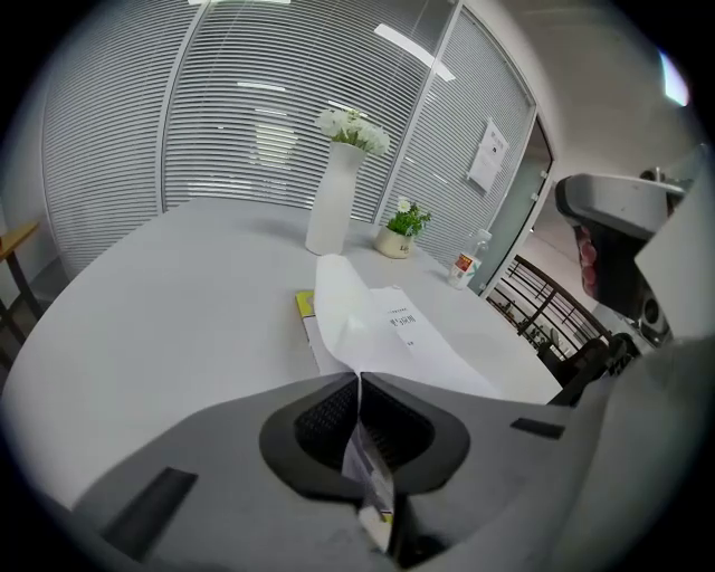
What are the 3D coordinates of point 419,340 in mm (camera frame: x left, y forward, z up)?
(-86, 226, -77)

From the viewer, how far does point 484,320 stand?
1.220 ft

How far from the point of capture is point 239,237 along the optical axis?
1.126ft

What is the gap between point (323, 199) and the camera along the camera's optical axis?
32.4 cm

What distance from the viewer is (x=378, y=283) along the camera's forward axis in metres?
0.357

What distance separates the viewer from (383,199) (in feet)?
2.800

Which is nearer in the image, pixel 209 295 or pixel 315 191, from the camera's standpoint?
pixel 209 295

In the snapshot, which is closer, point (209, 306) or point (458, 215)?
point (209, 306)

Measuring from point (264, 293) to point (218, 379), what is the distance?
0.137 meters

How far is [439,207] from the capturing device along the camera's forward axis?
1016mm

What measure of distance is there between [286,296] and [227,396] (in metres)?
0.154

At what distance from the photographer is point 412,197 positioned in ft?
2.994

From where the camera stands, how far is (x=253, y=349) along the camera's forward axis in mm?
155

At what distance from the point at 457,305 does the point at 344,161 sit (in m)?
0.419

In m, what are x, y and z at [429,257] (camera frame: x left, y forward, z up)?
(-0.303, 0.685, 0.126)

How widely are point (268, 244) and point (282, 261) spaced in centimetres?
9.0

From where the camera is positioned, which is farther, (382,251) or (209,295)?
(382,251)

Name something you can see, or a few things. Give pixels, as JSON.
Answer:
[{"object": "thin white leaf", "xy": [341, 307]}]
